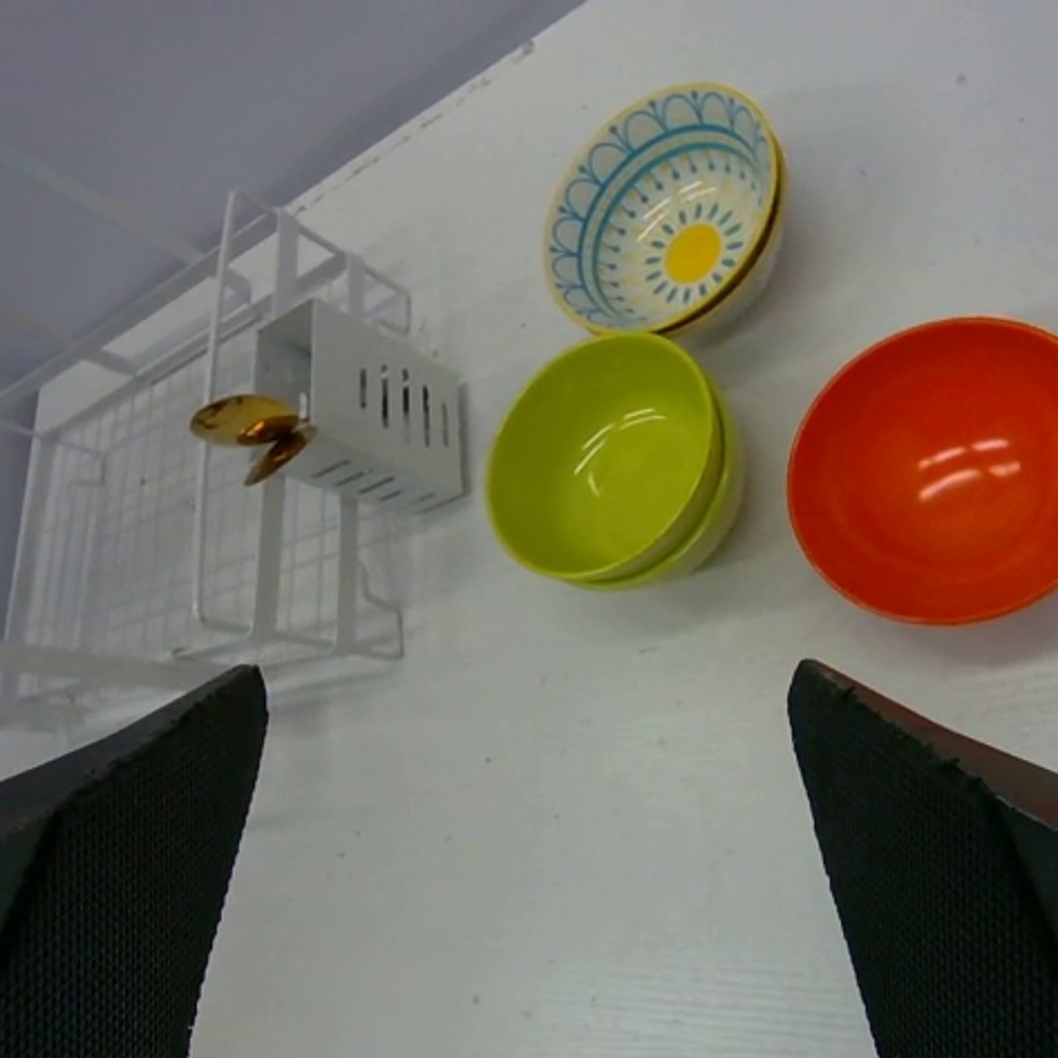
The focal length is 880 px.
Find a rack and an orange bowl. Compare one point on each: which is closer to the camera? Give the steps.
Rack: pixel (157, 571), depth ~ 70.7 cm
Orange bowl: pixel (958, 468), depth ~ 34.2 cm
Depths: 34.2 < 70.7
Closer: orange bowl
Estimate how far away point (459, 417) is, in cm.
53.1
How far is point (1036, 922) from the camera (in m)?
0.076
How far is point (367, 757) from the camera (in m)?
0.520
